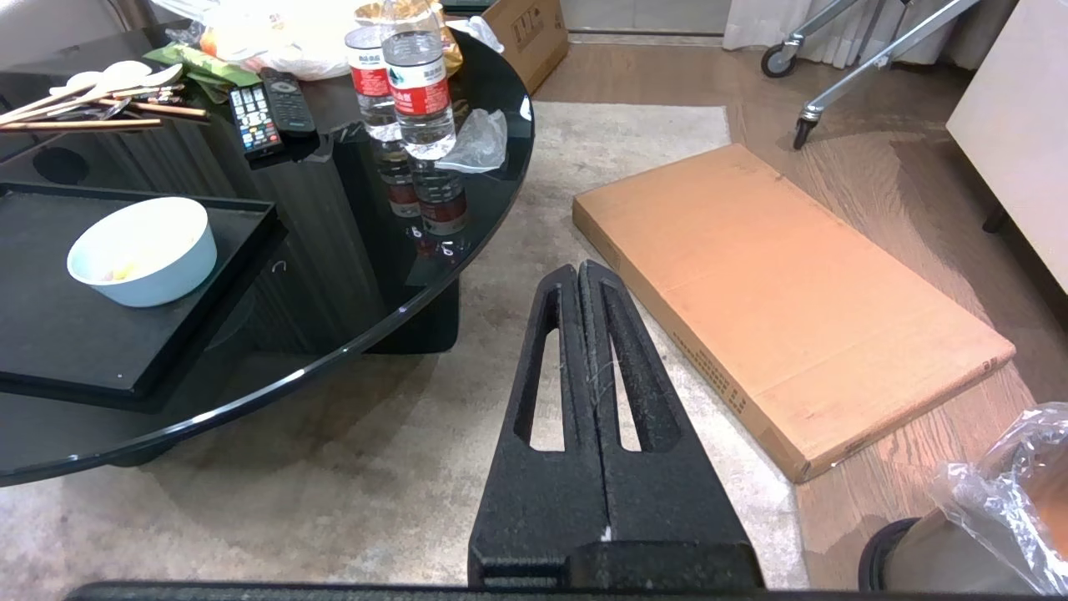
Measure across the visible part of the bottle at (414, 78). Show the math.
Physical size ≈ 6.3 cm
Edges: (389, 82), (445, 75)
Size in the image = √((445 − 389)² + (82 − 75)²) = 56 px
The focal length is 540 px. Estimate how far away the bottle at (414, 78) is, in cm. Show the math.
Distance from the camera = focal length × physical size ÷ size in the image = 540 × 6.3 ÷ 56 = 60.8 cm
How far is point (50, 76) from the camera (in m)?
0.870
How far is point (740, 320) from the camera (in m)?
0.945
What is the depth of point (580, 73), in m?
1.752
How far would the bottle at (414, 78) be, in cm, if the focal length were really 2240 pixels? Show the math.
Distance from the camera = focal length × physical size ÷ size in the image = 2240 × 6.3 ÷ 56 = 252.0 cm
